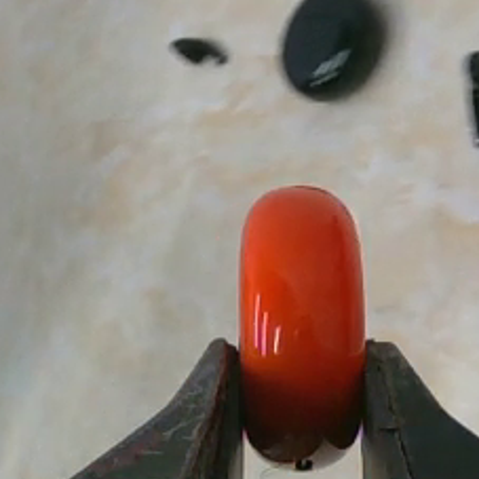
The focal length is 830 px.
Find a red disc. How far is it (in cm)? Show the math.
Pixel: (302, 302)
Edge pixels: (301, 186), (301, 467)
Size in pixels = 467 - 186 = 281 px
Actual size ≈ 4.6 cm
Distance from the camera = focal length · actual size / size in pixels = 830 · 4.6 / 281 = 13.6 cm
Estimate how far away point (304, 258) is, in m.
0.129
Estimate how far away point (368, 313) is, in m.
0.308
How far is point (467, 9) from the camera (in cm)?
30.5
